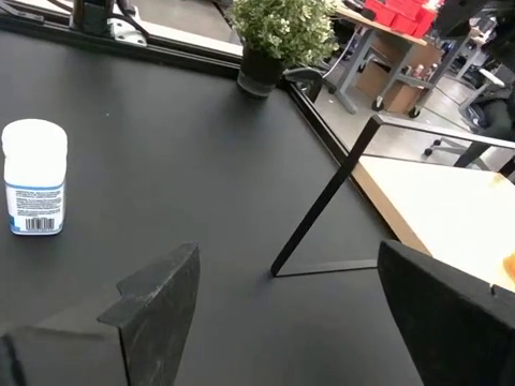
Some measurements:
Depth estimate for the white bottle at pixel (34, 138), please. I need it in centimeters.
Measured from the camera, the white bottle at pixel (34, 138) is 24 centimeters away.
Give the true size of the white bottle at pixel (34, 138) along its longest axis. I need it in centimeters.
A ruler laid along the white bottle at pixel (34, 138) would read about 9 centimeters.
